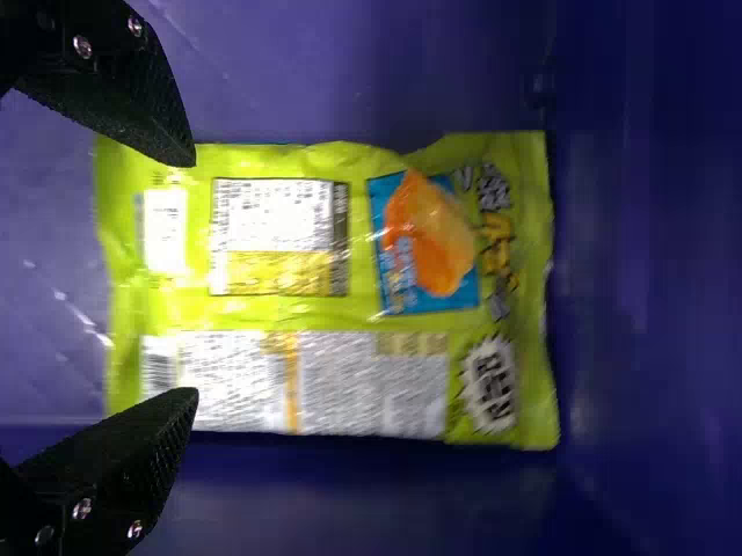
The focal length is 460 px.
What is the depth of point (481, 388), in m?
0.228
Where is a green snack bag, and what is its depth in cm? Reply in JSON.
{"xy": [337, 301], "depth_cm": 22.0}
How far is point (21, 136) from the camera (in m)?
0.264
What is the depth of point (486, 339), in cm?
22.5
